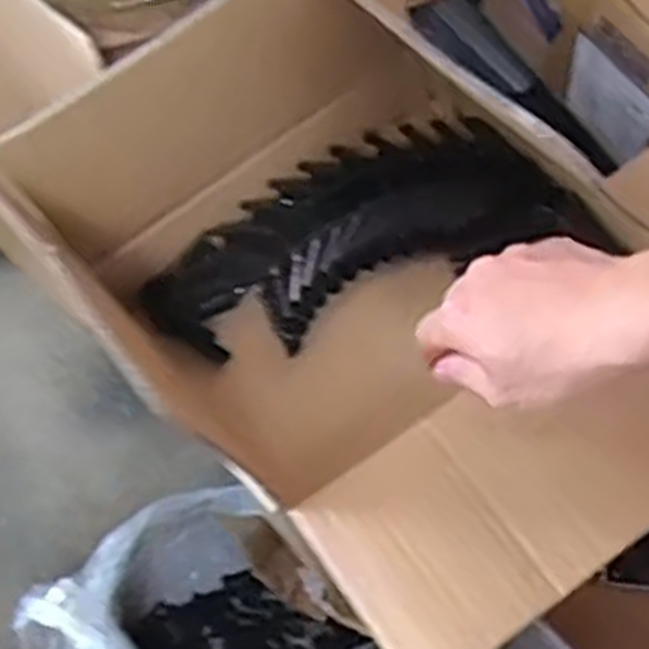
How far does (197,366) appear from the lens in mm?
751

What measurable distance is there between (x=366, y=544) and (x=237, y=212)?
329 millimetres

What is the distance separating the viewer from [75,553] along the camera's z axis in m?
0.795

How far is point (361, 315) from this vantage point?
30.17 inches

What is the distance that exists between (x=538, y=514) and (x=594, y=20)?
0.450m

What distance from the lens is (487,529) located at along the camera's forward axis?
57.2 cm

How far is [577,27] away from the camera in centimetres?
84.9

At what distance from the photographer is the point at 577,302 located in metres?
0.461

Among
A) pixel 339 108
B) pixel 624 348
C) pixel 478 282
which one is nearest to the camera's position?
pixel 624 348

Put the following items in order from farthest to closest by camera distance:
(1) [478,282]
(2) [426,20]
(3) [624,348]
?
(2) [426,20]
(1) [478,282]
(3) [624,348]

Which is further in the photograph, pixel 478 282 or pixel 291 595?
pixel 291 595

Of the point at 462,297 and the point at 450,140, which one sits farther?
the point at 450,140

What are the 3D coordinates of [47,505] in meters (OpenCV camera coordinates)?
(-0.217, 0.144, 0.821)

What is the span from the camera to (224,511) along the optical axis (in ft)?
2.399

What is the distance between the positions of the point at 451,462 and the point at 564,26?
17.61 inches

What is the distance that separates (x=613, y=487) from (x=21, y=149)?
0.439 meters

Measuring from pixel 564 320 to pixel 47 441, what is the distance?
1.727 ft

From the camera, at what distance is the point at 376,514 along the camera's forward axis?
58.8 cm

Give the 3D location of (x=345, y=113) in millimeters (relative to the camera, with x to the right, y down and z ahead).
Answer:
(18, -168, 824)

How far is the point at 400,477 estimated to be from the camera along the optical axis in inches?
23.53

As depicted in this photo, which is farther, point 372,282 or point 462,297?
point 372,282

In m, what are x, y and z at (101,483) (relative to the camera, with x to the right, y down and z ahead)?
(-0.177, 0.127, 0.827)

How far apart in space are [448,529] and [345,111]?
0.383m
